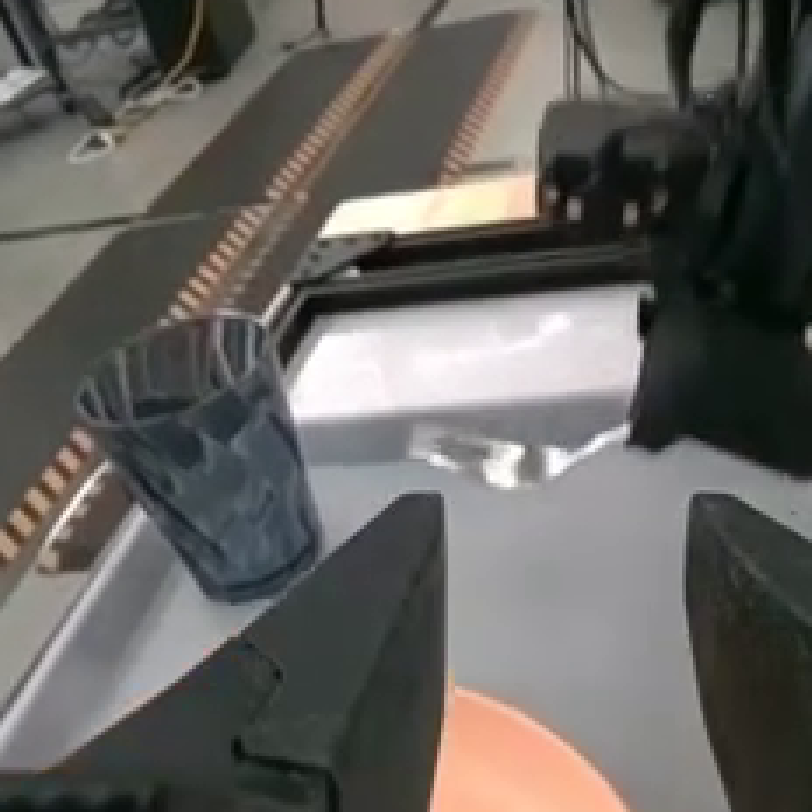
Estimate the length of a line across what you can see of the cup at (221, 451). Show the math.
Actual size ≈ 7.4 cm
Endpoints: (149, 505), (287, 403)
Size in pixels = √((287 - 149)² + (505 - 403)²) = 172 px
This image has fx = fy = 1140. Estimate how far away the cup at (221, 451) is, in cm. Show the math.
Distance from the camera = focal length · actual size / size in pixels = 1140 · 7.4 / 172 = 49.0 cm
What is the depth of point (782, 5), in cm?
33.2
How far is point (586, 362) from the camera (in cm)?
63.0
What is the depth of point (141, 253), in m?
3.047
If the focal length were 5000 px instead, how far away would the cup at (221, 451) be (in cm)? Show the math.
Distance from the camera = focal length · actual size / size in pixels = 5000 · 7.4 / 172 = 215.1 cm
